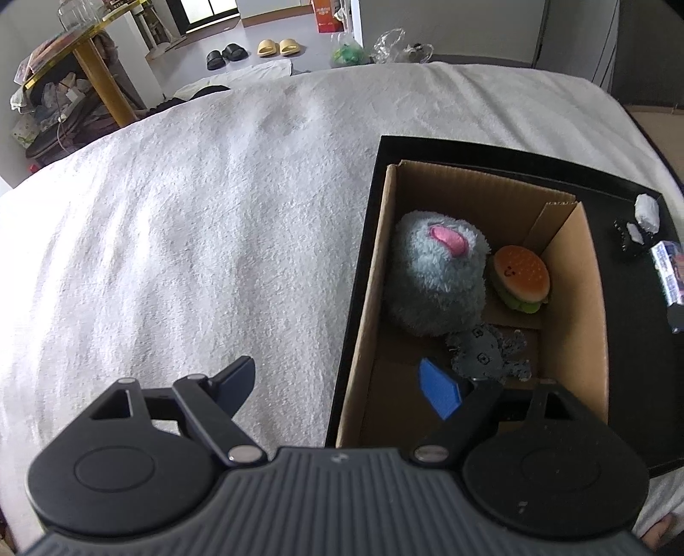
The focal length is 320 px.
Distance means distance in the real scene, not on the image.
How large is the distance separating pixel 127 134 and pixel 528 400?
0.688m

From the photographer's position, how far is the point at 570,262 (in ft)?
0.601

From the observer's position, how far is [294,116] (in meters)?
0.406

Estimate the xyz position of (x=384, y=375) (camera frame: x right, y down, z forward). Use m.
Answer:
(0.033, 0.066, 0.223)

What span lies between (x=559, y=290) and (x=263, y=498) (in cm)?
23.8

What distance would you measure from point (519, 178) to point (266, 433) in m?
0.359

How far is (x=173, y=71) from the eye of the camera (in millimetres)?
1553

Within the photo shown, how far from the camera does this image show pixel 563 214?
18.8 cm

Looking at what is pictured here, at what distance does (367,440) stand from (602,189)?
386mm

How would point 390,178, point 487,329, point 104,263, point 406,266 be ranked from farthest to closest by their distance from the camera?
1. point 104,263
2. point 487,329
3. point 390,178
4. point 406,266

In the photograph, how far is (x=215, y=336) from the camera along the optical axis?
26.3cm

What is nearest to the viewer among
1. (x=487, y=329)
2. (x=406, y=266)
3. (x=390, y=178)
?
(x=406, y=266)

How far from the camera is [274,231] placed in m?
0.314

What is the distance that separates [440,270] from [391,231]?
0.044 meters

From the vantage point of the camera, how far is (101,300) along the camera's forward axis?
31.2cm

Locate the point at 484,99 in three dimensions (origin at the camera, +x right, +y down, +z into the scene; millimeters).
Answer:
(217, -275, 377)

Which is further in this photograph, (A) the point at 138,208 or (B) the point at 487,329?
(A) the point at 138,208

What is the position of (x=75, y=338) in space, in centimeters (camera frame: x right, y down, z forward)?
(-32.7, 6.7, 29.0)

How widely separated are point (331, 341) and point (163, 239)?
236 millimetres

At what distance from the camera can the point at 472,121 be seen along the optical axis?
360 millimetres

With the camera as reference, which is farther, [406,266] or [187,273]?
[187,273]

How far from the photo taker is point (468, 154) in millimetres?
305

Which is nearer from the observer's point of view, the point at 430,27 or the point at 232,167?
the point at 232,167
